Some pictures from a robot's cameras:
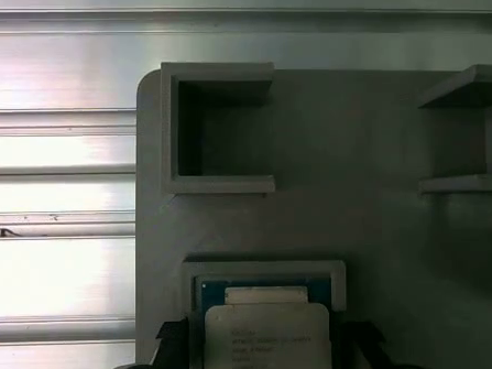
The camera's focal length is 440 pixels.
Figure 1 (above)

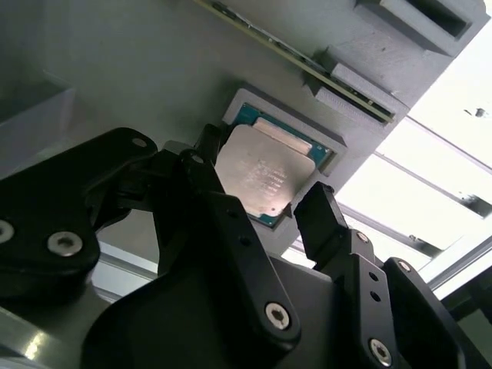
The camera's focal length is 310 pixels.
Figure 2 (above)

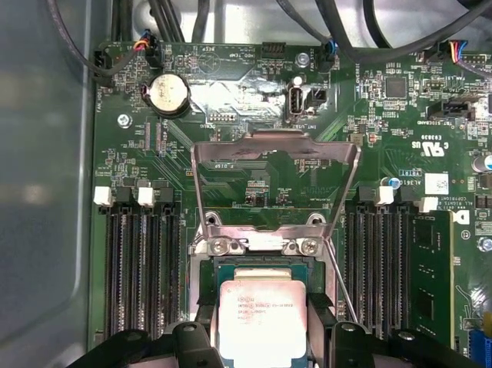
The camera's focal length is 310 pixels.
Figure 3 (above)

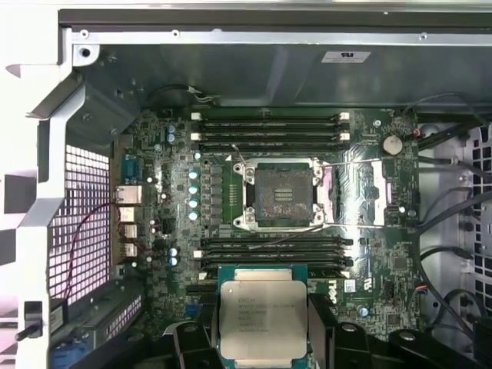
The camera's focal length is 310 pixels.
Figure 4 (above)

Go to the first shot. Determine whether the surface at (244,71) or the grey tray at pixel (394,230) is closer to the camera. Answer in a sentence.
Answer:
Between the surface at (244,71) and the grey tray at pixel (394,230), the lens is nearest to the surface at (244,71).
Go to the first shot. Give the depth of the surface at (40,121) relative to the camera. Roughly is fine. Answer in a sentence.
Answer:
From where the picture was taken, the surface at (40,121) is about 17 centimeters away.
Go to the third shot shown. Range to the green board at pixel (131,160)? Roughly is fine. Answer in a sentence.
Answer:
Seen from the camera, the green board at pixel (131,160) lies at a depth of 16 centimeters.
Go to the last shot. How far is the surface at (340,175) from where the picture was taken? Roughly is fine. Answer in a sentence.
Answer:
The distance from the camera to the surface at (340,175) is 32 centimeters.
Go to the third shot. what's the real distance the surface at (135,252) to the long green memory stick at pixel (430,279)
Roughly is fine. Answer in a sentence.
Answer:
In the real scene, the surface at (135,252) and the long green memory stick at pixel (430,279) are separated by 15 centimeters, point to point.
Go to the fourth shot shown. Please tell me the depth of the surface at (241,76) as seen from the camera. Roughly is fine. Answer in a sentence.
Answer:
The distance between the lens and the surface at (241,76) is 24 centimeters.
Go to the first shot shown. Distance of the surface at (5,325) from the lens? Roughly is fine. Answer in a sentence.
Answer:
Measured from the camera, the surface at (5,325) is 17 centimeters away.
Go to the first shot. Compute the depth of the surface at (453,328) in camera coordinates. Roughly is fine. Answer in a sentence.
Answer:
In camera coordinates, the surface at (453,328) has a depth of 17 centimeters.
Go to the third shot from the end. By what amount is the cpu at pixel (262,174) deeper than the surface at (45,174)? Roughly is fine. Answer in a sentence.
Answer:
Along the viewing axis, the cpu at pixel (262,174) lies beyond the surface at (45,174) by 7 centimeters.
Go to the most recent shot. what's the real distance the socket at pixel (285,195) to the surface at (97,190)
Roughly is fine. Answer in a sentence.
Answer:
The vector from the socket at pixel (285,195) to the surface at (97,190) has a length of 17 centimeters.
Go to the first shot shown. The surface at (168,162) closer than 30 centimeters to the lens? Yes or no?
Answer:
Yes
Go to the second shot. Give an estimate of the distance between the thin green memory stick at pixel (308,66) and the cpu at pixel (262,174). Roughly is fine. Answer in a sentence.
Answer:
The thin green memory stick at pixel (308,66) and the cpu at pixel (262,174) are 6 centimeters apart.
